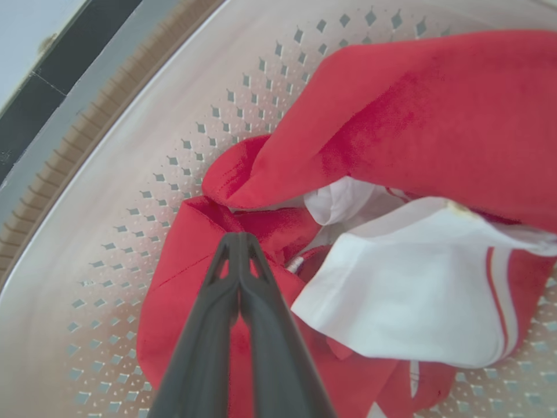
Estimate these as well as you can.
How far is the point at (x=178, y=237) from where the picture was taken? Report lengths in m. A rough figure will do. Looks like 0.15 m.
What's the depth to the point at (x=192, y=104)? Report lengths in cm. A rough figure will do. 14 cm from the camera.
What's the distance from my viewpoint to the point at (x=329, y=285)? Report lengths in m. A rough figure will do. It's 0.15 m away.
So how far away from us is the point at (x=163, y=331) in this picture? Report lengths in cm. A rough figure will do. It's 14 cm away.
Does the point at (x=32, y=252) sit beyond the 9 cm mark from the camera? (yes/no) Yes.
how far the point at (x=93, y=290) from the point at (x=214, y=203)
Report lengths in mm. approx 90 mm
